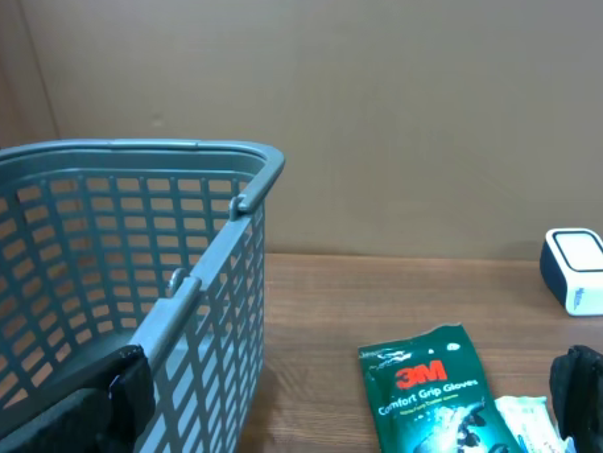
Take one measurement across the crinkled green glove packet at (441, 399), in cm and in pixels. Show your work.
Physical size ≈ 12.7 cm
Edge pixels: (374, 417), (489, 387)
Size in pixels = √((489 - 374)² + (417 - 387)²) = 119 px
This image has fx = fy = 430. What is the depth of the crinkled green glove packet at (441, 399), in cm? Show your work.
Depth = focal length × physical size / size in pixels = 430 × 12.7 / 119 = 45.9 cm
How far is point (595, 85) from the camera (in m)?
0.64
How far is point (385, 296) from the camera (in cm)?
67.7
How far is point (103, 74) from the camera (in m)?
0.69
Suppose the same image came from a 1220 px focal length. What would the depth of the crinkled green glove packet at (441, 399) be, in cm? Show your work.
Depth = focal length × physical size / size in pixels = 1220 × 12.7 / 119 = 130.2 cm
